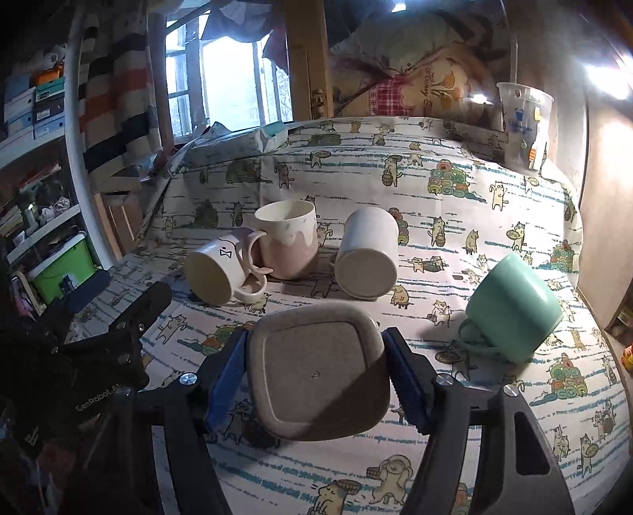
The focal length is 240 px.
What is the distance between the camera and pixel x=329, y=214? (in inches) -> Close to 17.0 in.
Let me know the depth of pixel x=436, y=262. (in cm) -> Looks like 34.9 cm.
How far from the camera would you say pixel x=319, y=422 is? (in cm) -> Close to 8.9 cm.
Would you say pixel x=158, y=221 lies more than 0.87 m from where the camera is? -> no
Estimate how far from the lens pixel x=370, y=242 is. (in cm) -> It's roughly 26.4 cm from the lens.
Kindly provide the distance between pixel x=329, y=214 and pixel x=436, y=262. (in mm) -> It's about 203 mm.
